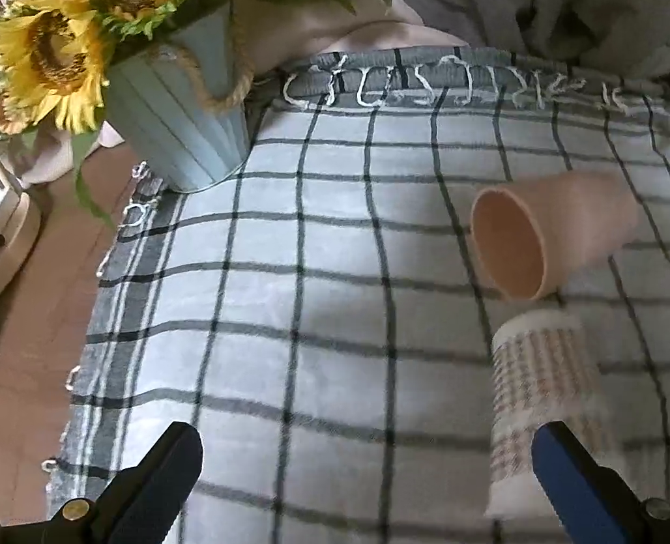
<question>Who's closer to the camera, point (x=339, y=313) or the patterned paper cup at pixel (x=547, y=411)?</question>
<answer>The patterned paper cup at pixel (x=547, y=411).</answer>
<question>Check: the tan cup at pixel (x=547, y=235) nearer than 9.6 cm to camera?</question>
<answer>Nope.</answer>
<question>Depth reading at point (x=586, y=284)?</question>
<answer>Around 23.9 cm.</answer>
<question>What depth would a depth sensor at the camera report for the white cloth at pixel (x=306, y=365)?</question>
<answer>Around 24.1 cm.</answer>
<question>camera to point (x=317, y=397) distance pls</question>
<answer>Around 22.8 cm.</answer>
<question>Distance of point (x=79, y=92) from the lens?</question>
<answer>Around 18.6 cm.</answer>
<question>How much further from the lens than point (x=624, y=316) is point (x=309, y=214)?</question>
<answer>Around 9.9 cm.</answer>
